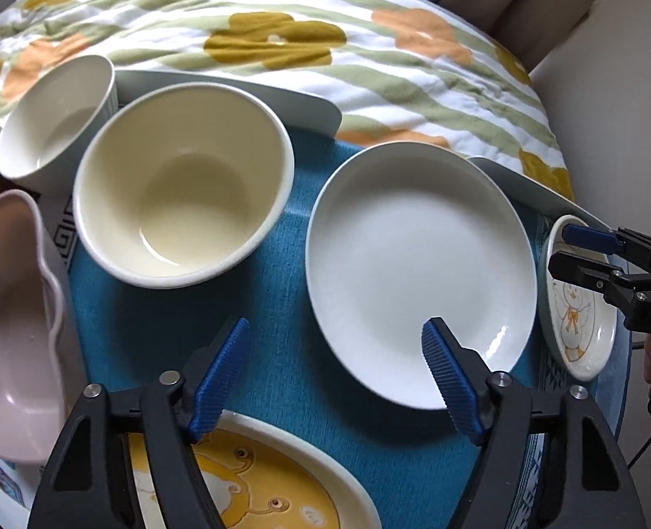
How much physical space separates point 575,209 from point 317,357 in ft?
0.991

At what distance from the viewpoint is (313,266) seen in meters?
0.151

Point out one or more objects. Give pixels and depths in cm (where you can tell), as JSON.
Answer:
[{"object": "cream bowl", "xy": [180, 197], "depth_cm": 16.5}, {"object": "ribbed white bowl", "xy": [57, 116]}, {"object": "plain white plate", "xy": [419, 281], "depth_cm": 19.0}, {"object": "blue mat", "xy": [280, 314], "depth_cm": 17.1}, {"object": "pink wavy bowl", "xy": [1, 314]}, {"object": "yellow cartoon plate", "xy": [266, 499]}]

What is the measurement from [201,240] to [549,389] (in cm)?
32.2

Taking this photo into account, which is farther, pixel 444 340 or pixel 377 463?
pixel 377 463

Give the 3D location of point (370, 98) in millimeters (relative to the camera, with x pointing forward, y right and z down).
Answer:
(446, 76, -289)

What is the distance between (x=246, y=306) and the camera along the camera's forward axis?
168 millimetres

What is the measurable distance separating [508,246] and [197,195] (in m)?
0.228

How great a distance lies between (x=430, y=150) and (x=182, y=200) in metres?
0.173

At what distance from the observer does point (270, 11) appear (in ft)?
1.542

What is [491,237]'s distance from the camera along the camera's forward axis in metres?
0.202

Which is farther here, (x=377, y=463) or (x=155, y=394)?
(x=377, y=463)

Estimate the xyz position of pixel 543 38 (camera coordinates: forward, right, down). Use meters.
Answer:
(0.617, 0.842, -0.863)

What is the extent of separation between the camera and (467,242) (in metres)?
0.205

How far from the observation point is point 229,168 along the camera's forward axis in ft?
0.528

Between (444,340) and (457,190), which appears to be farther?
(457,190)

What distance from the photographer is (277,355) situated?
165mm

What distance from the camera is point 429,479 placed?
0.160 metres
